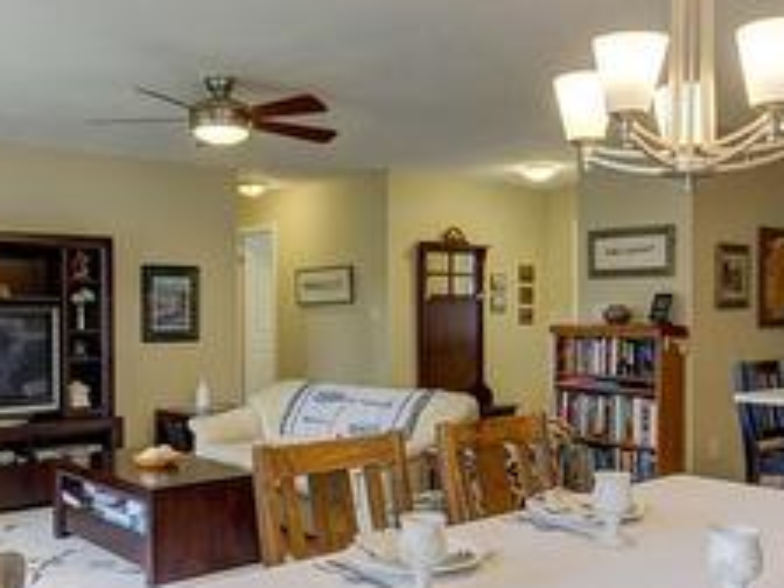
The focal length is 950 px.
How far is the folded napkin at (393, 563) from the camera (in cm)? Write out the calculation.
Edge pixels: (346, 554), (485, 554)
Actual size ≈ 26.8 cm
Size in the image = 485 − 346 = 139 px
Distance = focal length × actual size / size in the image = 950 × 26.8 / 139 = 183.2 cm
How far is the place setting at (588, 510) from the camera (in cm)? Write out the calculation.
Edge pixels: (535, 494), (639, 517)
Actual size ≈ 24.2 cm
Size in the image = √((639 − 535)² + (517 − 494)²) = 107 px
Distance = focal length × actual size / size in the image = 950 × 24.2 / 107 = 214.9 cm
